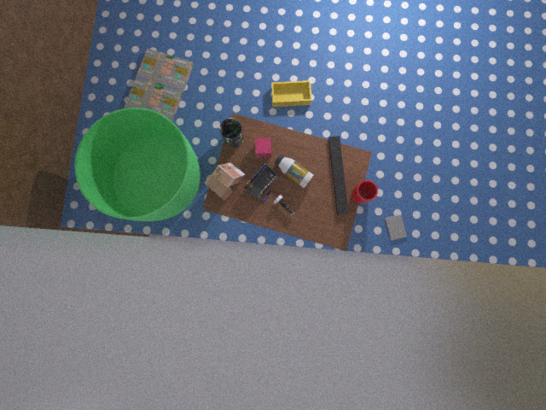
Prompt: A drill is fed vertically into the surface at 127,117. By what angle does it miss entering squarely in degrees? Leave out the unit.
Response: 89

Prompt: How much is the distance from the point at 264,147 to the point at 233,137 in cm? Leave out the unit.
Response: 10

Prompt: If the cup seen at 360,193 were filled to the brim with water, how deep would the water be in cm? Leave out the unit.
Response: 7

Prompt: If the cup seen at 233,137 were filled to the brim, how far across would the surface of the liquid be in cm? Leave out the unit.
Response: 5

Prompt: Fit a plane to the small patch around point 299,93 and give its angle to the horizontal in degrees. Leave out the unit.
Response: 0

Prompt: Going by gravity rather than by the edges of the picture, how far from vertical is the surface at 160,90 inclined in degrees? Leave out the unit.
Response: 90

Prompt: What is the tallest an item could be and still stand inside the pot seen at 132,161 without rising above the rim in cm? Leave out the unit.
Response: 15

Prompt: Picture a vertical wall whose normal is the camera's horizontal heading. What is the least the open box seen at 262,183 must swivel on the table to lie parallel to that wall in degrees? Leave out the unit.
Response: 48

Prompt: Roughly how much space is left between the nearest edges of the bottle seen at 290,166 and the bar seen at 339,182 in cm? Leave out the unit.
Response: 5

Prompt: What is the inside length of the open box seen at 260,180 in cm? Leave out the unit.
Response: 8

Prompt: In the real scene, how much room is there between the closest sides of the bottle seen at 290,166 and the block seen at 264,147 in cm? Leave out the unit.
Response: 2

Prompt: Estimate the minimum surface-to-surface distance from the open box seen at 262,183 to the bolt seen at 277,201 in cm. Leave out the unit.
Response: 4

